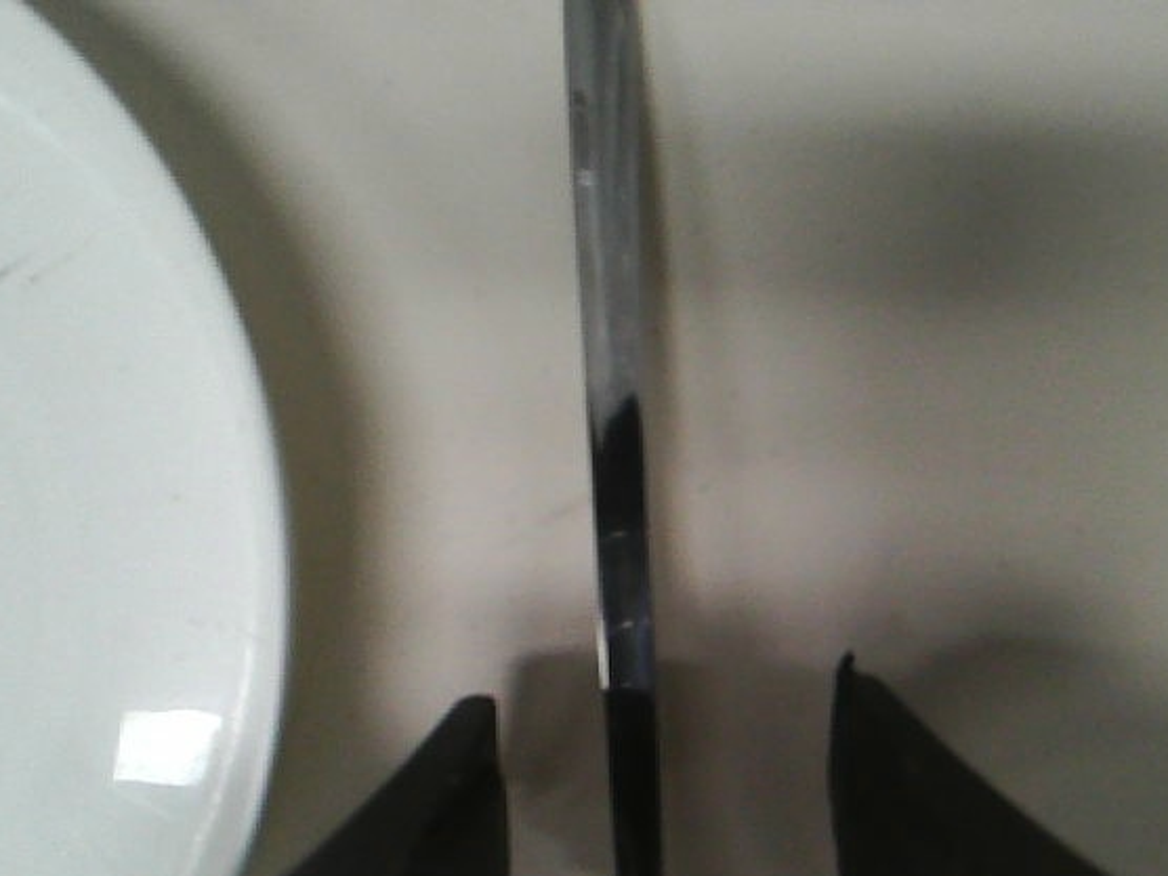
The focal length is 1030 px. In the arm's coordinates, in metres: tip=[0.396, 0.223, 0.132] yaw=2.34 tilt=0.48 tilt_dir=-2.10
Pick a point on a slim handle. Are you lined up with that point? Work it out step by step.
Slim handle: pixel (614, 486)
Going straight down, the gripper lands at: (689, 744)
Gap right in the image ≈ -0.008 m
Gap up in the image ≈ 0.033 m
Image right, in the arm's axes = (cos(yaw), sin(yaw)) = (cos(2.34), sin(2.34)) = (-0.696, 0.718)
Image up, in the arm's axes = (-sin(yaw), cos(yaw)) = (-0.718, -0.696)
Move = gap right × image right + gap up × image up = -0.008 × (-0.696, 0.718) + 0.033 × (-0.718, -0.696) = (-0.018, -0.029) m
Goal = tip + move = (0.396, 0.223) + (-0.018, -0.029) = (0.378, 0.194) m
Length of the move = √((-0.018)² + (-0.029)²) = 0.034 m
Lined up (within 0.02 m)? 0.034 ≥ 0.02, so no
